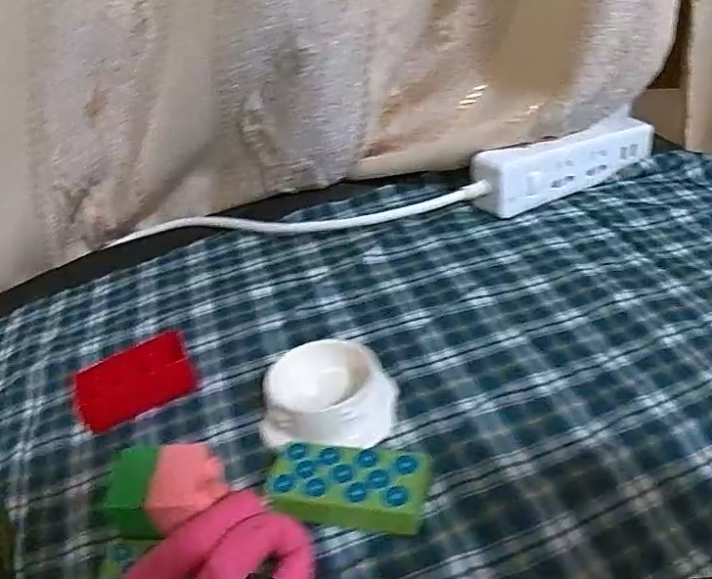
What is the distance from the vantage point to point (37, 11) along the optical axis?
36.0 cm

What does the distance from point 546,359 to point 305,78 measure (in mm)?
242

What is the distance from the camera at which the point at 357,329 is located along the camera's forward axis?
32.8 centimetres

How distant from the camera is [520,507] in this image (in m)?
0.211

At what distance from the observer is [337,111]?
41.4cm

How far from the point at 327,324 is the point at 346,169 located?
167mm

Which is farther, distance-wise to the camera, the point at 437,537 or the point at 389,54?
the point at 389,54

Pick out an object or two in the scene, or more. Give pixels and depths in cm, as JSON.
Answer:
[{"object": "white cap", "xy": [330, 406], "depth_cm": 24.7}, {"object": "white power strip", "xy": [559, 179], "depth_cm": 43.7}, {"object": "red brick", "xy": [136, 379], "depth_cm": 29.0}, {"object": "green studded brick", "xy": [351, 489], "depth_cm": 21.5}, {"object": "green-and-pink block", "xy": [163, 492], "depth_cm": 20.8}]

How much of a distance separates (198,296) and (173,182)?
0.395ft

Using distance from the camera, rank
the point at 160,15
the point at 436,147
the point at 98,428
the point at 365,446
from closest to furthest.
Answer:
the point at 365,446 → the point at 98,428 → the point at 160,15 → the point at 436,147

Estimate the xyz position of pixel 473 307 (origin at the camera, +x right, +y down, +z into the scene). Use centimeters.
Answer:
(6.5, 1.0, 33.0)

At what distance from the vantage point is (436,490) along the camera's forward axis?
8.88 inches

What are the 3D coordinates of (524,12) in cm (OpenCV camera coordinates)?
(11.9, -22.6, 43.1)

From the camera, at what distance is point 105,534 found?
0.759 feet

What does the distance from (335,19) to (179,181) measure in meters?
0.176

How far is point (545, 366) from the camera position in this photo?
281 millimetres

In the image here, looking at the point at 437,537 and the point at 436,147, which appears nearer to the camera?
the point at 437,537

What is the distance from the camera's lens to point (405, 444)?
0.250 meters
